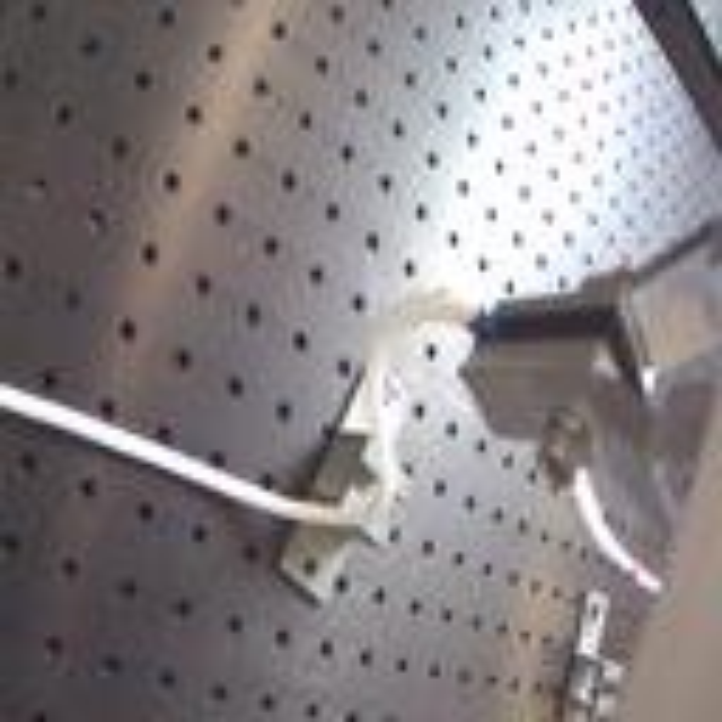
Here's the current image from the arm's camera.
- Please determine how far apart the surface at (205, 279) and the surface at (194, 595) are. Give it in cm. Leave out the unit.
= 9.9
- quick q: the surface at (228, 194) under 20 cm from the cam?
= no
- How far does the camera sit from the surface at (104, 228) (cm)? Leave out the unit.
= 21.3
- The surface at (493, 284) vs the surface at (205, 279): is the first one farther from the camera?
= yes
